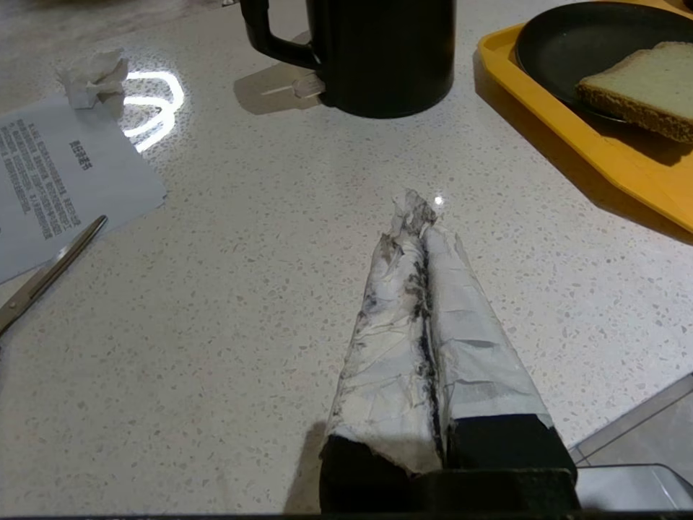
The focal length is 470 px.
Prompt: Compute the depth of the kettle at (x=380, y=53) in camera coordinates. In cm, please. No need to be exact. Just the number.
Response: 40

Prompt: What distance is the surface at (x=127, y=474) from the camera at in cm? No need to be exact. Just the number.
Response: 28

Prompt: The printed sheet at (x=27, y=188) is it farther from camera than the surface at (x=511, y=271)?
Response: yep

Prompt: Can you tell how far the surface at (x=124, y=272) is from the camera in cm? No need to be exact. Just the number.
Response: 38

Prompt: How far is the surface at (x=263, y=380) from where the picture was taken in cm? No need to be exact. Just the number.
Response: 31

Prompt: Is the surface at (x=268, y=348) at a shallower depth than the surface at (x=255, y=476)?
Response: nope

